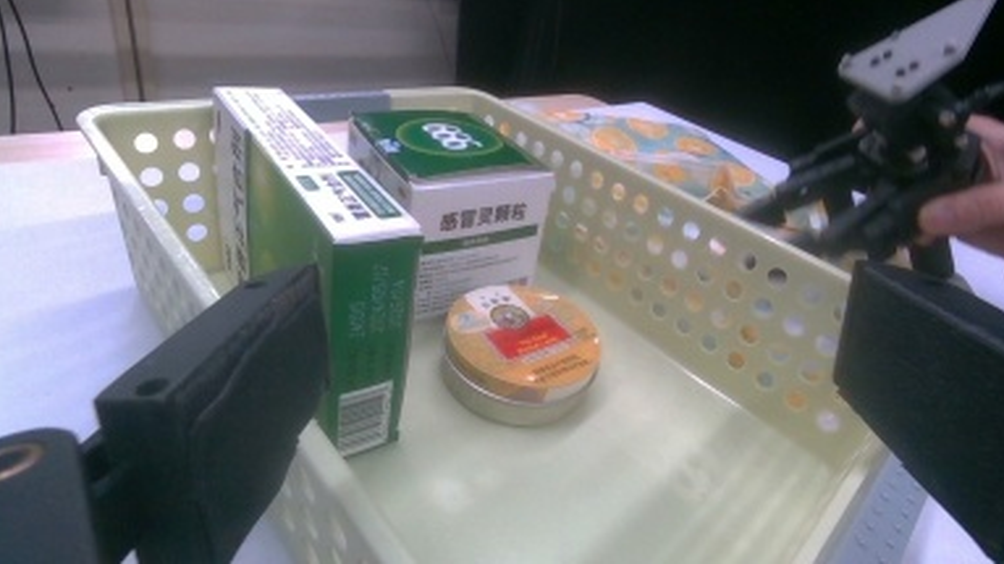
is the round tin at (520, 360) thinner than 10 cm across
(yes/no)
Yes

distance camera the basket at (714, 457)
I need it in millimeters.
Roughly 243 mm

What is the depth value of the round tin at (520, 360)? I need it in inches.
Roughly 9.3 in

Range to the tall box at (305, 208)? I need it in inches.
Roughly 6.9 in

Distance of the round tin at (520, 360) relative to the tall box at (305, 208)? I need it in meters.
Roughly 0.108 m

